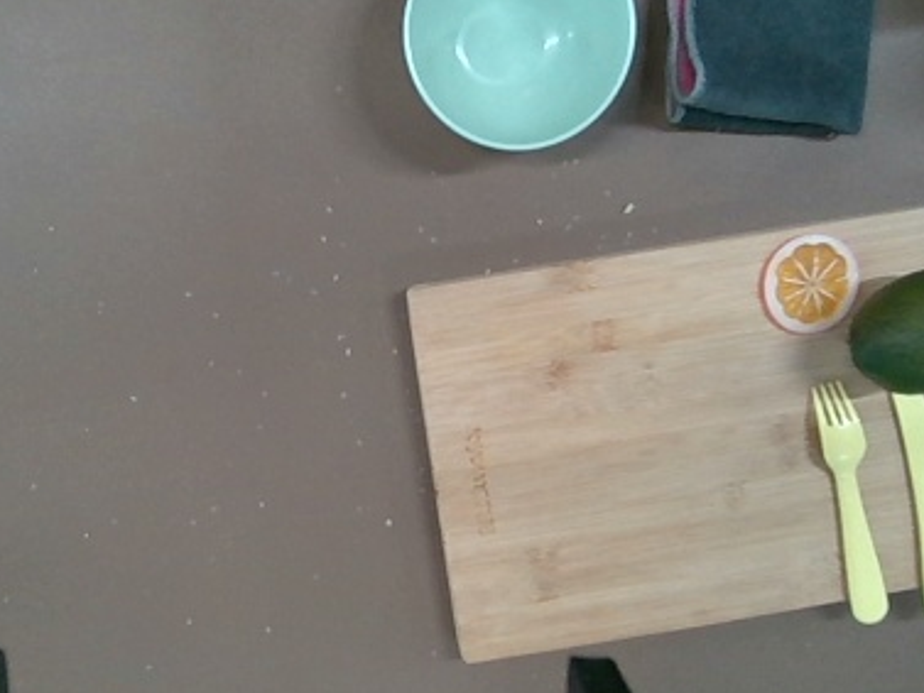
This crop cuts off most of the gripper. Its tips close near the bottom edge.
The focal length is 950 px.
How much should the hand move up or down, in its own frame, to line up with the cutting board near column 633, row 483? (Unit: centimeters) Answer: 7.6 centimeters down
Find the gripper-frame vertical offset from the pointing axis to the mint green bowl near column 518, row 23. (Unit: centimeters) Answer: 18.8 centimeters up
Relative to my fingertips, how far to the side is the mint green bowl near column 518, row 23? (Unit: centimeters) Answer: 10.2 centimeters right
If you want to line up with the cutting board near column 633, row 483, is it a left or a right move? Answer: right
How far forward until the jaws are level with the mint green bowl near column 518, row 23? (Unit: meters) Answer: roughly 0.378 meters
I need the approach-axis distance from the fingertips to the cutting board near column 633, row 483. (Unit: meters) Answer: roughly 0.395 meters
